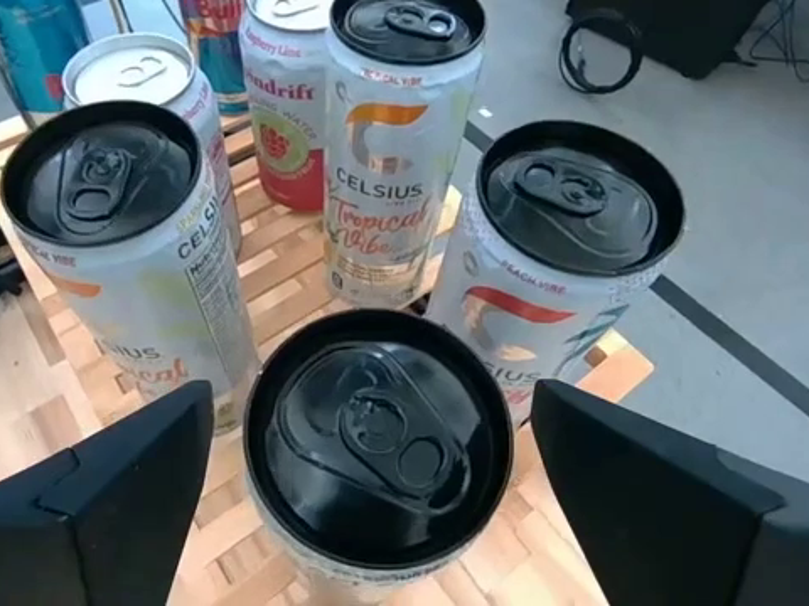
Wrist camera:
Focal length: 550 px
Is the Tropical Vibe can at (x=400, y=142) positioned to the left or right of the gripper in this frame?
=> I'm going with right.
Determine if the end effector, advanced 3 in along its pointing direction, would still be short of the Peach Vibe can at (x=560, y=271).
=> no
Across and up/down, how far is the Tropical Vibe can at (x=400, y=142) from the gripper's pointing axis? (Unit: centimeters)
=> Move the gripper 1.6 cm to the right and 4.2 cm up.
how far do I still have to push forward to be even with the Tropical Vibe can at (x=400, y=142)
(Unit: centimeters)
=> It's 11.0 cm.
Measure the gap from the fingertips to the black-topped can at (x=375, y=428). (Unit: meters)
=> 0.006 m.
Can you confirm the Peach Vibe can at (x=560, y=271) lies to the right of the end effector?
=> yes
